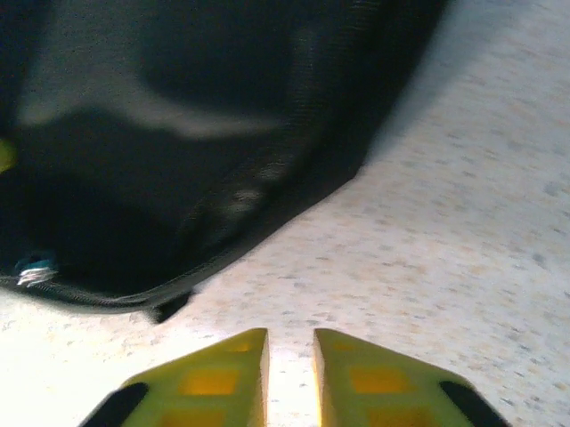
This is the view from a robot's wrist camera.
The range from the camera to point (x=207, y=355) is 7.5 centimetres.
Point (x=535, y=334) has a depth from the camera of 15.7 centimetres.
Judging by eye, point (x=289, y=149) is 12.5 centimetres from the camera.
Point (x=263, y=275) appears at a camera distance of 19.0 centimetres.
From the viewpoint of this photo, point (x=530, y=246) is 15.7 centimetres away.
